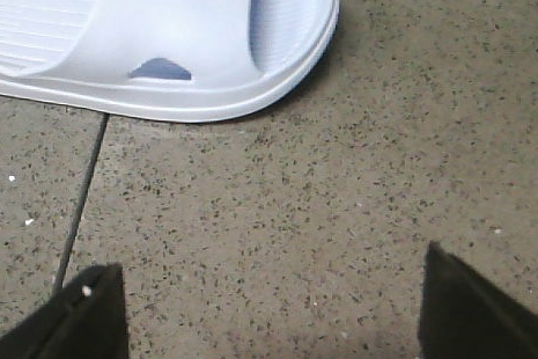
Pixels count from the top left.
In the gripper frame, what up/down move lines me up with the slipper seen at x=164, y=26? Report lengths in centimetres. 2.8cm up
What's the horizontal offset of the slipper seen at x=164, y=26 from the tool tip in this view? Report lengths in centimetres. 5.1cm left
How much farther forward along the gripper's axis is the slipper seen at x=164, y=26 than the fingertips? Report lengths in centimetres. 18.3cm
